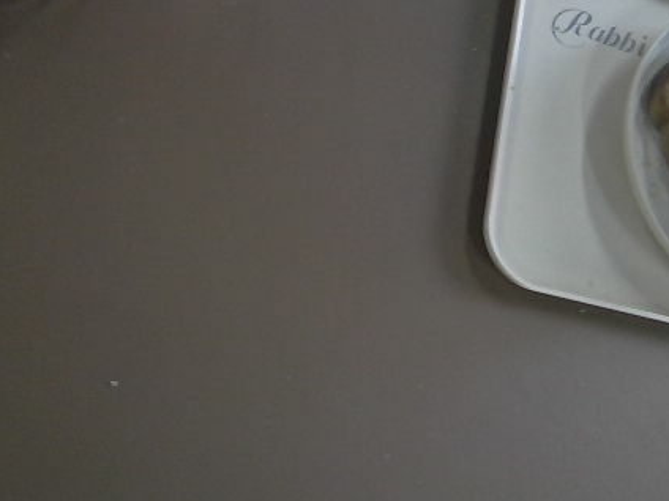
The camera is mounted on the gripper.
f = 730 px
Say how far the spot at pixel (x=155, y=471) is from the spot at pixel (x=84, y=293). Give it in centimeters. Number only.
9.9
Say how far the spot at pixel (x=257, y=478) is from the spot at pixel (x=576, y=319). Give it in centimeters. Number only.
19.7
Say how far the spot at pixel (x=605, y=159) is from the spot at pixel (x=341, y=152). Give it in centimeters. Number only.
16.1
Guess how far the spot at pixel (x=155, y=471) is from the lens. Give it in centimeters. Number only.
38.6
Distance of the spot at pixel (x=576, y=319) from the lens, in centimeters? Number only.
41.9
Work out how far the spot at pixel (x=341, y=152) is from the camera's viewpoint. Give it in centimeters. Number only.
42.0
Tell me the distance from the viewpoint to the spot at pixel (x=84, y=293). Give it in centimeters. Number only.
39.5
